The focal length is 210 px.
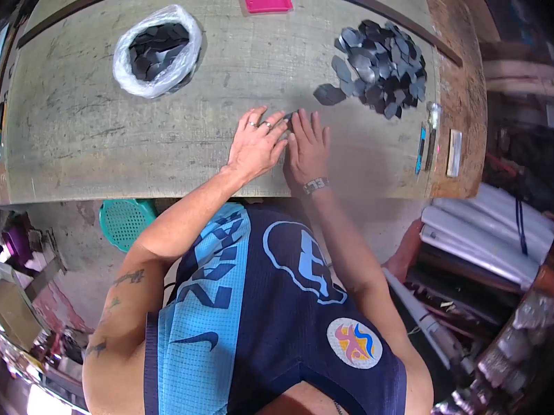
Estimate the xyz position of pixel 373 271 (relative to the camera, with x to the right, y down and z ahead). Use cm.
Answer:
(16.8, 11.1, 33.3)

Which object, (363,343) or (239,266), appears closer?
(363,343)

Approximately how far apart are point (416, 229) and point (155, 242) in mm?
2149

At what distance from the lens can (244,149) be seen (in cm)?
39.2

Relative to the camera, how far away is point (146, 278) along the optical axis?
0.785ft

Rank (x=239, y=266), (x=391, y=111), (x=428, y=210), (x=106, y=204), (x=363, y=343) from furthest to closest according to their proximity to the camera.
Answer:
(x=428, y=210)
(x=106, y=204)
(x=391, y=111)
(x=239, y=266)
(x=363, y=343)

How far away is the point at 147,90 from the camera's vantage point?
304mm

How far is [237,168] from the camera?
39.7cm

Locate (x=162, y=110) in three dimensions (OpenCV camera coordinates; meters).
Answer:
(-0.236, -0.203, 0.365)

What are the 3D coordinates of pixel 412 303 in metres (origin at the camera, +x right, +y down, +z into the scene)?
(1.111, 0.775, 1.343)

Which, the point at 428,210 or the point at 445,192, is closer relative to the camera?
the point at 445,192

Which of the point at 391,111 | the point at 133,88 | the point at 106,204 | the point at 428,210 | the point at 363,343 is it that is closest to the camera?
the point at 363,343

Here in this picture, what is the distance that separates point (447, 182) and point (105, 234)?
1427mm

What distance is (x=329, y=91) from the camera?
42.9 centimetres

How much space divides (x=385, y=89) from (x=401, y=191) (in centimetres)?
30.5

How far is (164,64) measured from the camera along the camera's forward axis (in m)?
0.301

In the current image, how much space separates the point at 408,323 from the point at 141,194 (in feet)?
5.204

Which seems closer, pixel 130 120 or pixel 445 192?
pixel 130 120

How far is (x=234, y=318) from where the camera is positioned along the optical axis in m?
0.180

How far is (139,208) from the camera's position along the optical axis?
679mm

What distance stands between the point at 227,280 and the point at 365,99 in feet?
1.631

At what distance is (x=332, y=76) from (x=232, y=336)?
20.46 inches

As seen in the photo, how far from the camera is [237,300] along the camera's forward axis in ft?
0.660
